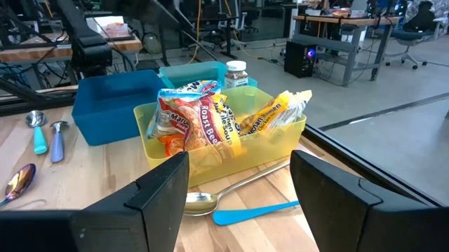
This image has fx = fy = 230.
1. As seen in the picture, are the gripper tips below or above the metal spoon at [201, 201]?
above
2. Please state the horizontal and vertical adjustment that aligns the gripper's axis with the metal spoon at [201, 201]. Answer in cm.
left by 3.8, down by 13.4
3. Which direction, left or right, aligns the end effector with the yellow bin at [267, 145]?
right
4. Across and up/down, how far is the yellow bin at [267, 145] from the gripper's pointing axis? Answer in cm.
right by 5.6, down by 9.7
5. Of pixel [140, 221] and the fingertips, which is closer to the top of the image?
the fingertips
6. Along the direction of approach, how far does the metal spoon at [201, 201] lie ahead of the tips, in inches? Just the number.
5.3
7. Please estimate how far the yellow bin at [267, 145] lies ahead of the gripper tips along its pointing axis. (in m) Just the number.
0.219
